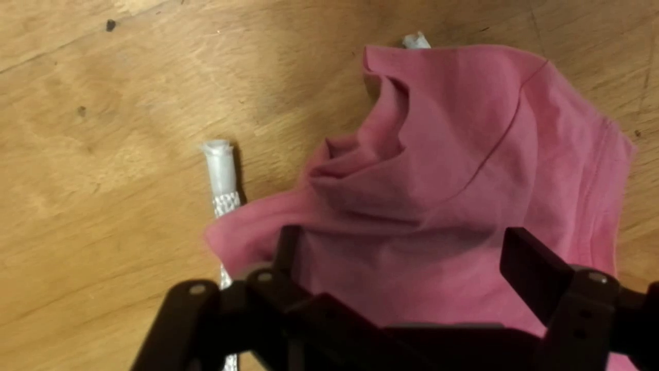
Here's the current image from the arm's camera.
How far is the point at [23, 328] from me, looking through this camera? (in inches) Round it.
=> About 9 in from the camera.
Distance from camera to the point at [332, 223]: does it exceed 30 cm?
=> no
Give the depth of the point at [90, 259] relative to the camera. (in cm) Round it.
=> About 22 cm.
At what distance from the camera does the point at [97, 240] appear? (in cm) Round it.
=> That's 22 cm.
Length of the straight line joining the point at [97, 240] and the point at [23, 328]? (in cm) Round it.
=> Looks like 7 cm.
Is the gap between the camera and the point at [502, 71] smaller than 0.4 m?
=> yes
